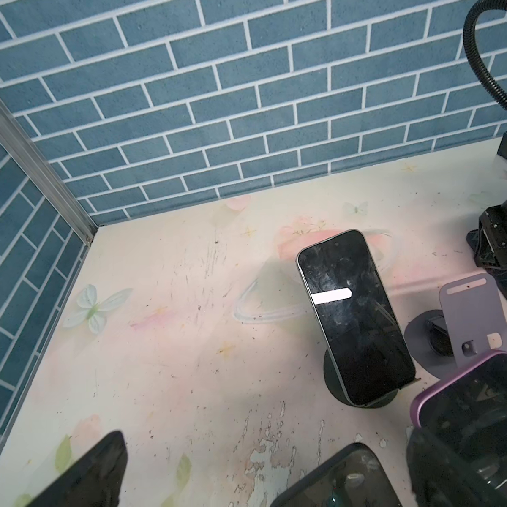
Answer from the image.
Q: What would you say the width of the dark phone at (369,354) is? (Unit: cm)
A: Just about 7.0 centimeters.
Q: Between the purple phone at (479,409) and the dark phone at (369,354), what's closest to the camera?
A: It's the purple phone.
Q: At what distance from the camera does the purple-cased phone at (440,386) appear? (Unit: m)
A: Roughly 0.166 meters.
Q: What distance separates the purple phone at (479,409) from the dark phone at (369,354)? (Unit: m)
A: Straight line: 0.106 meters.
